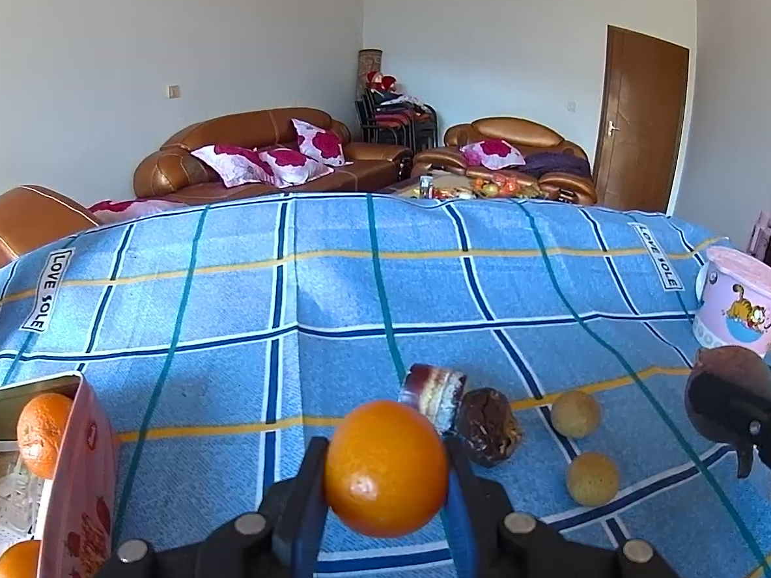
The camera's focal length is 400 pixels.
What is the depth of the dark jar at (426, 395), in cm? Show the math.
Actual size ≈ 2.9 cm
Opposite edges: (401, 387), (458, 405)
Size in the image = √((458 - 401)² + (405 - 387)²) = 60 px
Distance = focal length · actual size / size in the image = 400 · 2.9 / 60 = 19.3 cm
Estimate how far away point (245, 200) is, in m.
0.340
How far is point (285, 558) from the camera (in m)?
0.071
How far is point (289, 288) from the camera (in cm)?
29.4
